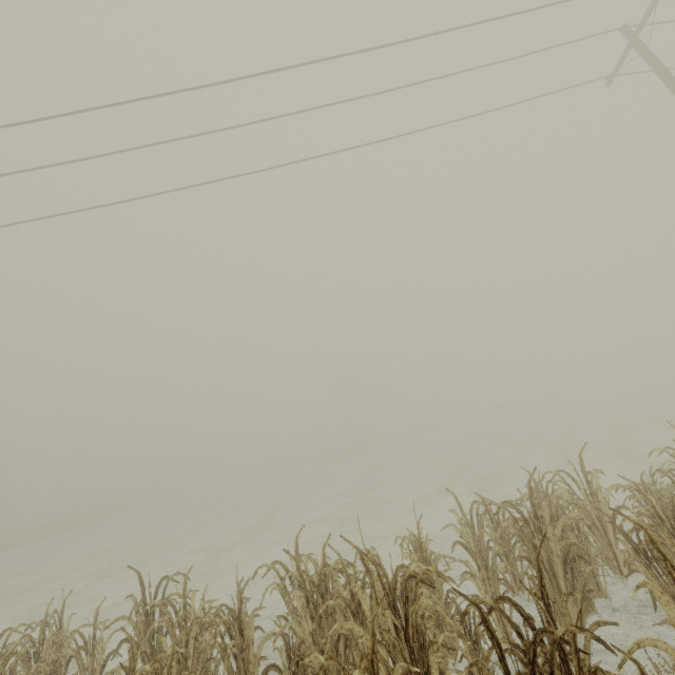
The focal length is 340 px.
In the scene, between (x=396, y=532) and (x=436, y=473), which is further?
(x=436, y=473)

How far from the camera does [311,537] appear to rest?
13.4 m

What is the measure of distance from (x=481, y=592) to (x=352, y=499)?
1613 centimetres

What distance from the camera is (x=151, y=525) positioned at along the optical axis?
99.8 feet

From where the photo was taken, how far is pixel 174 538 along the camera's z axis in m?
21.6

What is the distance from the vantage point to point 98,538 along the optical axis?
30453mm

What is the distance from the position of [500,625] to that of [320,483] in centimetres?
2758

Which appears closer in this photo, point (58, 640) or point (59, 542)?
point (58, 640)

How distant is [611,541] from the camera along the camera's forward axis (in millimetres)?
5277

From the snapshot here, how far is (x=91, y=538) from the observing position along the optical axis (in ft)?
104

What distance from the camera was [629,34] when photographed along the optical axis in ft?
32.8

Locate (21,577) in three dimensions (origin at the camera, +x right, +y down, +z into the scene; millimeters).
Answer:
(-19523, 14830, 20859)

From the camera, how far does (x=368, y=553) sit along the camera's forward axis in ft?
10.5

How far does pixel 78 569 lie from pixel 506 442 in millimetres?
29788

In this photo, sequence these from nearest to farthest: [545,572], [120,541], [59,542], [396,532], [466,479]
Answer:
[545,572]
[396,532]
[466,479]
[120,541]
[59,542]

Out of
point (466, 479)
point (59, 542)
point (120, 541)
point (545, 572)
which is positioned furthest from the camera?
point (59, 542)

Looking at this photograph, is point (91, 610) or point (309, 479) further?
point (309, 479)

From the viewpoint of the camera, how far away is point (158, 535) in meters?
24.5

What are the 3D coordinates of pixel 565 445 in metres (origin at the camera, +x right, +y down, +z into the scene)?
(12.90, 6.11, 19.06)

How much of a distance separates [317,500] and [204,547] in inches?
304
